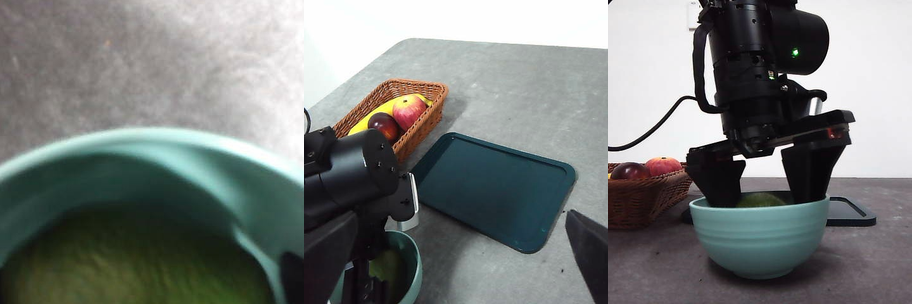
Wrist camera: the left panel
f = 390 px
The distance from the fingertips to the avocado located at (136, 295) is 3.0 cm.
